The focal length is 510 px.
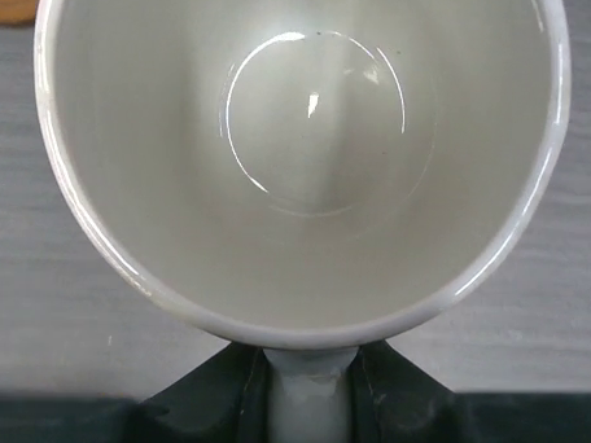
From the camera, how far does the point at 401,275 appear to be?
91 millimetres

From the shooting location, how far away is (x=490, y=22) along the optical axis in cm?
9.3

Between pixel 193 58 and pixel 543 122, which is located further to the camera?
pixel 193 58

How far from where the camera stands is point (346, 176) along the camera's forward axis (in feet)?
0.454

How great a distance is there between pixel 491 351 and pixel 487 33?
9.89 inches

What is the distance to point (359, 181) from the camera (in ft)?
0.451

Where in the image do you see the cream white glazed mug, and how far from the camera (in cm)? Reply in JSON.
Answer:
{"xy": [300, 131], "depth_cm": 14.0}

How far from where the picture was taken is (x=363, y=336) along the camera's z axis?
7.9 centimetres

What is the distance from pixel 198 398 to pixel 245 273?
28 mm

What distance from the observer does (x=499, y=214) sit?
0.268ft

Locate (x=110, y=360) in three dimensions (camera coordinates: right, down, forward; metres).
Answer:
(-0.109, 0.083, 0.301)

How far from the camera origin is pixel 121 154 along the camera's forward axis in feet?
0.321

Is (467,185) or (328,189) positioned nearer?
(467,185)

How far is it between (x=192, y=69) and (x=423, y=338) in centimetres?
23.2

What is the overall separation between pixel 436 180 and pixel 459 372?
0.742 feet

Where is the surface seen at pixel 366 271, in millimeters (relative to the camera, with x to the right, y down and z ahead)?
(14, 10, 99)

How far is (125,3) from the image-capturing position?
97 mm

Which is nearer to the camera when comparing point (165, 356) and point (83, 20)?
point (83, 20)
